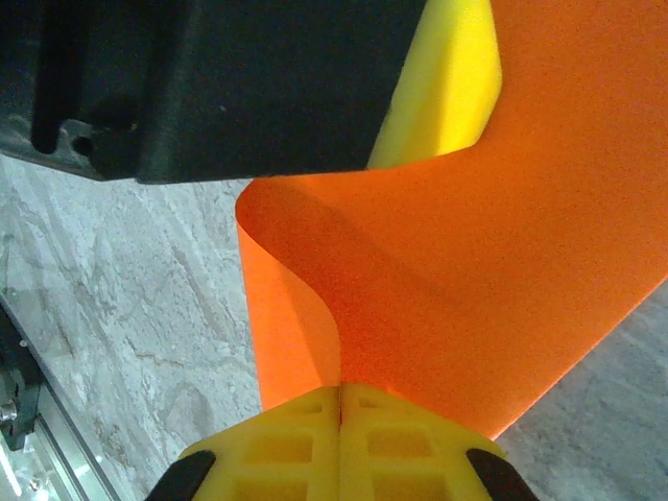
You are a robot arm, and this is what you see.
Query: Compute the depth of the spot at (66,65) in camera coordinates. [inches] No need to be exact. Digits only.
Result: 2
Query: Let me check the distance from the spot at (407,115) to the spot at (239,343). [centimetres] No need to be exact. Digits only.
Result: 11
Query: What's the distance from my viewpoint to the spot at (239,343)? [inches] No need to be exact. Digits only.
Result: 6
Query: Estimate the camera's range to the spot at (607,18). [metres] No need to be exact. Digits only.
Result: 0.08
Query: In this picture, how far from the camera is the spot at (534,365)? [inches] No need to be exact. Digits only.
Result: 3
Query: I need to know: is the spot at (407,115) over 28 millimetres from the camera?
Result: Yes.
